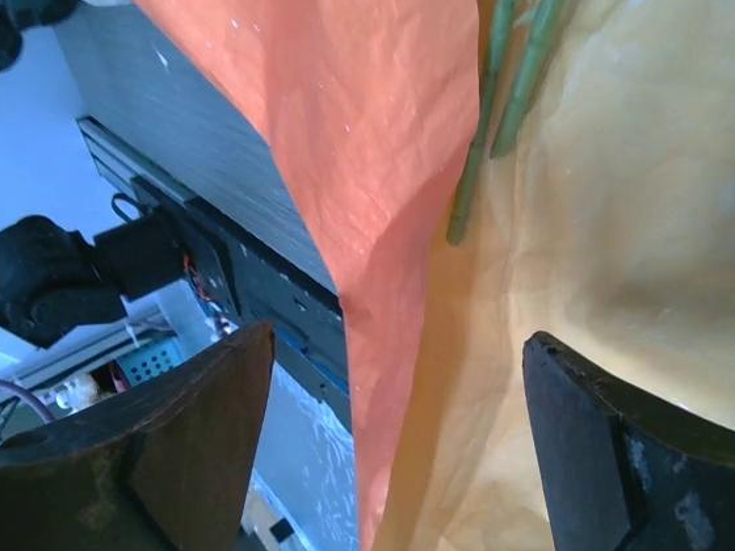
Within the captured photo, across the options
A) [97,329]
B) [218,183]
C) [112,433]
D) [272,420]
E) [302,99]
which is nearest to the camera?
[112,433]

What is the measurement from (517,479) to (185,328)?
607mm

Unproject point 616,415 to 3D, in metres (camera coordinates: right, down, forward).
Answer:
(0.037, 0.021, 0.083)

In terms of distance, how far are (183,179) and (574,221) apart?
0.362 m

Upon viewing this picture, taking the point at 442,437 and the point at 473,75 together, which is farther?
the point at 442,437

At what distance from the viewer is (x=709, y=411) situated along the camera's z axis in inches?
5.25

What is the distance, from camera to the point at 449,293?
0.634ft

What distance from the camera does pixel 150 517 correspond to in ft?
0.262

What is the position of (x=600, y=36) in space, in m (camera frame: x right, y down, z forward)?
(0.048, -0.049, 0.113)

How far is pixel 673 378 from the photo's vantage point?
139 mm

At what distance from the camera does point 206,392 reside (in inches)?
3.99

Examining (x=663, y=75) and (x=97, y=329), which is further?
(x=97, y=329)

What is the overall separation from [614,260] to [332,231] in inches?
4.94

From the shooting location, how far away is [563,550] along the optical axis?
0.352ft

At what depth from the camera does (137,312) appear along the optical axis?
0.812 meters

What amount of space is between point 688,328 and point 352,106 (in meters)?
0.114

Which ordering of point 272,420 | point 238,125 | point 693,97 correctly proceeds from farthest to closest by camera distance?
1. point 272,420
2. point 238,125
3. point 693,97

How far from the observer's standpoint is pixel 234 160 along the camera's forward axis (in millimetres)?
336

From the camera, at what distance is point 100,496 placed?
2.65 inches

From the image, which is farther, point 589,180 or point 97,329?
point 97,329

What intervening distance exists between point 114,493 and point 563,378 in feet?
0.251

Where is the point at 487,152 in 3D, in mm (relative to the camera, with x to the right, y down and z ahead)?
(34, -35, 159)

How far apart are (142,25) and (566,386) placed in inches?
13.98
